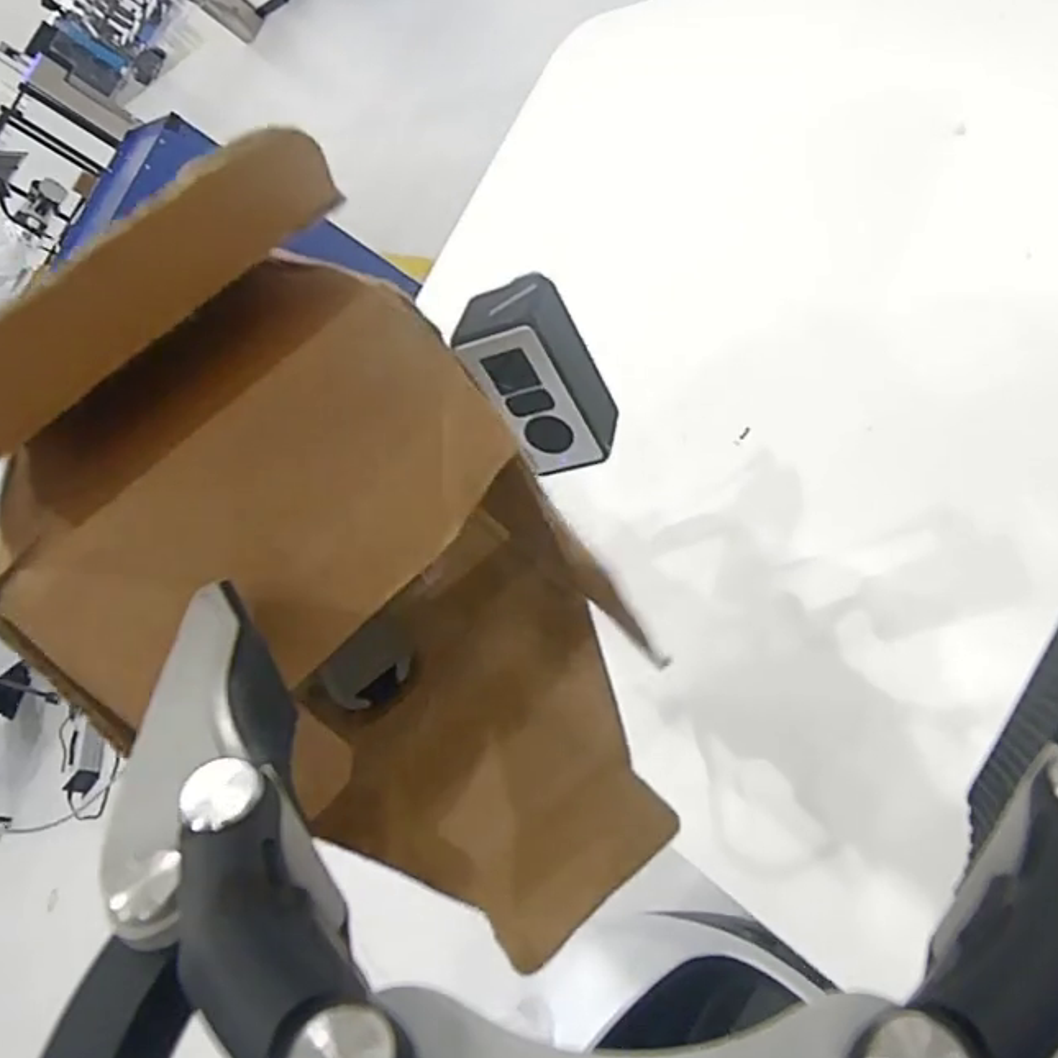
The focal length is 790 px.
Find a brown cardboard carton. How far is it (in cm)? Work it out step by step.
Position in the image: (197, 409)
Endpoints: (43, 284), (545, 958)
Apparent size = √((545 − 43)² + (958 − 284)²) = 840 px
Actual size ≈ 12.9 cm
Depth = focal length × actual size ÷ apparent size = 790 × 12.9 ÷ 840 = 12.1 cm
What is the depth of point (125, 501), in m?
0.12
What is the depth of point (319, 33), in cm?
499.5
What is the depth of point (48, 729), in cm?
304.3
